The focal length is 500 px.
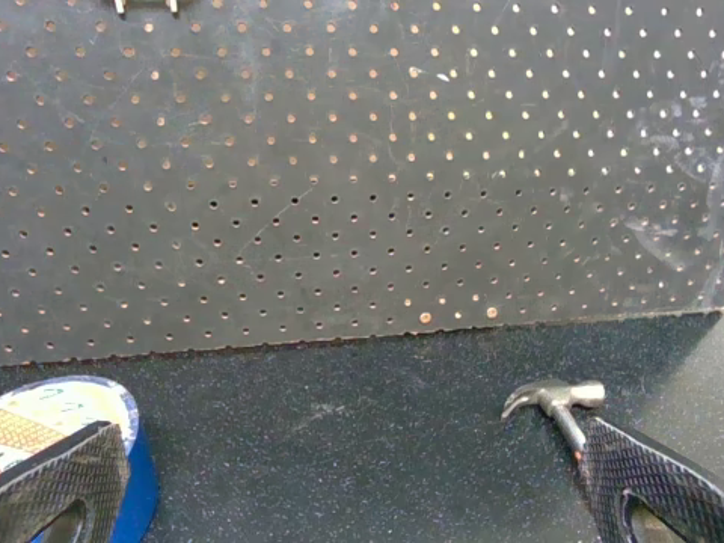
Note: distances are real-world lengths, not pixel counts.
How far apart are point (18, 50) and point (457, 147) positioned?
0.26 m

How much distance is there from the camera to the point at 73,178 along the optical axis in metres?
0.29

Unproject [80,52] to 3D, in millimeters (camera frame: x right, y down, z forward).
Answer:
(-156, -122, 270)

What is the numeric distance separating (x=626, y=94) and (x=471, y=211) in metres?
0.13

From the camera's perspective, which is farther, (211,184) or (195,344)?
(195,344)

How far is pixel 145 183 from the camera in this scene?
29.9 centimetres

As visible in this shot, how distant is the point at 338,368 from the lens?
0.34 meters

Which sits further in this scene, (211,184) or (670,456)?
(211,184)

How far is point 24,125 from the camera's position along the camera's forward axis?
0.28 meters

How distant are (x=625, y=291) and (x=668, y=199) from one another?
0.07 metres

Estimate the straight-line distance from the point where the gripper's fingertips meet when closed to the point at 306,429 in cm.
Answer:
20.1

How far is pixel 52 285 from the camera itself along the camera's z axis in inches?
12.25

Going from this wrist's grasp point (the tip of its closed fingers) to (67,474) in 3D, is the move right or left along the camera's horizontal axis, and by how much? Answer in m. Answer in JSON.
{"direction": "left", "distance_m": 0.045}

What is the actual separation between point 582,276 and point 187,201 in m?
0.29

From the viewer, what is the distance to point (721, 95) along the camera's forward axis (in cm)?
34.7

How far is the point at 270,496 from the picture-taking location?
0.25 metres

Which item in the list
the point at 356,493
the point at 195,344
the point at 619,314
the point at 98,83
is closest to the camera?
the point at 356,493

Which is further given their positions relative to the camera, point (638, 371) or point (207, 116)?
point (638, 371)

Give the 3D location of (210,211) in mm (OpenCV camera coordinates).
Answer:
(-96, -38, 311)

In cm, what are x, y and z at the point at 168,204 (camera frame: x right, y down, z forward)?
(-12.1, -4.2, 30.5)

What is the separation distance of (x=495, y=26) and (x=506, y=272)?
0.535 feet

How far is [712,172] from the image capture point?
36.5 centimetres

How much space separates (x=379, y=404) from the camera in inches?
12.09

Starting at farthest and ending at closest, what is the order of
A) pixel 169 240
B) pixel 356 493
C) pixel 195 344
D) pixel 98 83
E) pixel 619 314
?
pixel 619 314, pixel 195 344, pixel 169 240, pixel 98 83, pixel 356 493

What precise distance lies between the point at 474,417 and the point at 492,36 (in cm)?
23.3

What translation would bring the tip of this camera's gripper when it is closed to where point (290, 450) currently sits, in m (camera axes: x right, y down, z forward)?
(-0.039, 0.069, 0.176)

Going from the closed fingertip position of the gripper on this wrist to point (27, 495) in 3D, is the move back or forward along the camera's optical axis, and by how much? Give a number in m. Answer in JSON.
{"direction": "back", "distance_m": 0.031}
